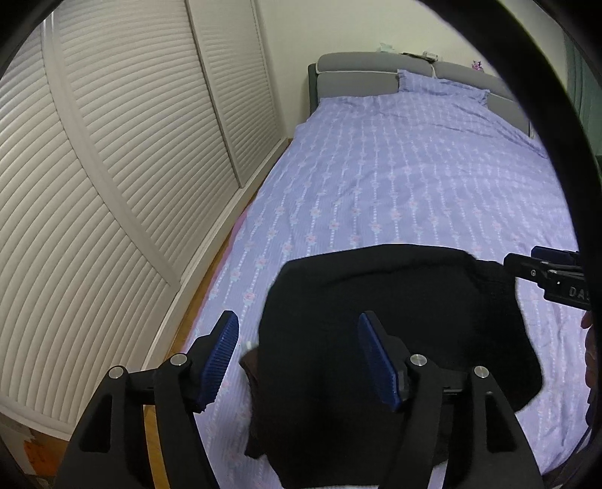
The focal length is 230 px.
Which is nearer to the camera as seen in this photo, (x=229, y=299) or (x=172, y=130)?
(x=229, y=299)

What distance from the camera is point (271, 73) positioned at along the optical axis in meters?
1.44

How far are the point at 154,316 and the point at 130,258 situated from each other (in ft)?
0.88

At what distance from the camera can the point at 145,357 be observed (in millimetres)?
729

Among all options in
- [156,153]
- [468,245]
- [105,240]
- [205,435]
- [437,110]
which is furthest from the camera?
[437,110]

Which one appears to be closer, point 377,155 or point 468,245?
point 468,245

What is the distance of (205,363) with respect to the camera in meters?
0.07

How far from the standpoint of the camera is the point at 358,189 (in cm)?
57.6

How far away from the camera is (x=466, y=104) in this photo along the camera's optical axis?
34.10 inches

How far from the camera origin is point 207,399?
2.55 inches

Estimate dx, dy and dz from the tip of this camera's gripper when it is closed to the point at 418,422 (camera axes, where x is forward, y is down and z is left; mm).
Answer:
(-86, 10, -33)

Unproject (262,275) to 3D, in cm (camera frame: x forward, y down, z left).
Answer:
(44.6, 3.7, 6.8)

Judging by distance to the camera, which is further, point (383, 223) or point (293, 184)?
point (293, 184)

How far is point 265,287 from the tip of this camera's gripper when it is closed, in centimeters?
30.2

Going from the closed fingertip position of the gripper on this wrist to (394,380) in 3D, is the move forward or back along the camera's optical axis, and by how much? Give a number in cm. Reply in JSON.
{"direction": "back", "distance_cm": 6.6}

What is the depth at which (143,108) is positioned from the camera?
600 mm

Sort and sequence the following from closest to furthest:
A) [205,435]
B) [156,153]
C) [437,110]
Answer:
[205,435] → [156,153] → [437,110]

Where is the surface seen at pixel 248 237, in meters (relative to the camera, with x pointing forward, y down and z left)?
(0.536, -0.043, 0.115)

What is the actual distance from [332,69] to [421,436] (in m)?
1.78

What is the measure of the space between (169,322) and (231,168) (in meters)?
0.93

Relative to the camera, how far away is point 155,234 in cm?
80.4

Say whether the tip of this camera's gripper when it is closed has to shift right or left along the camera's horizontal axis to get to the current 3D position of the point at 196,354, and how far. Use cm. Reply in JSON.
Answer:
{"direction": "left", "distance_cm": 3.8}

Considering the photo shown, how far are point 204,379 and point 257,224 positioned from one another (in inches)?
20.29

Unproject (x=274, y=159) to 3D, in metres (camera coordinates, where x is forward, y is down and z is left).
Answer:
(1.796, -0.797, 0.190)

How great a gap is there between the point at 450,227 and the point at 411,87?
119.8cm

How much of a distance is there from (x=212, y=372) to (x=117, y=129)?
2.852 ft

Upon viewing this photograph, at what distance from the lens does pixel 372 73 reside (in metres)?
1.13
